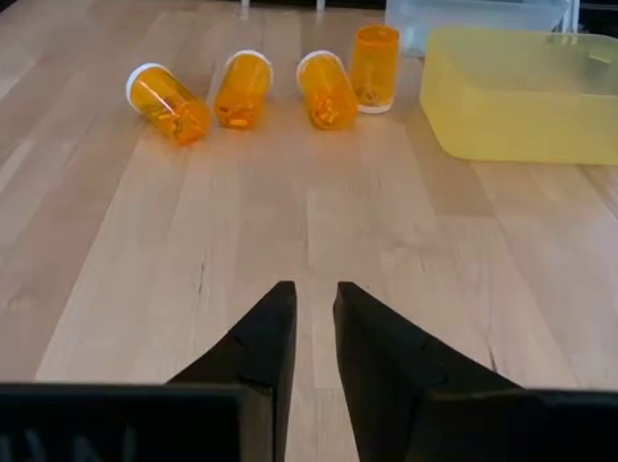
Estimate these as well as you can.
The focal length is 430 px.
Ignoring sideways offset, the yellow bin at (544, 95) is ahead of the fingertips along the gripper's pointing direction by 234 millimeters.
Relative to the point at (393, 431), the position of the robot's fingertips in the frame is higher.
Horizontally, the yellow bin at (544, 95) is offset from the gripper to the right.
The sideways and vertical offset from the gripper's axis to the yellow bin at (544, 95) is 188 millimeters right and 42 millimeters up.
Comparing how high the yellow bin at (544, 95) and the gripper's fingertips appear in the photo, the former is higher.
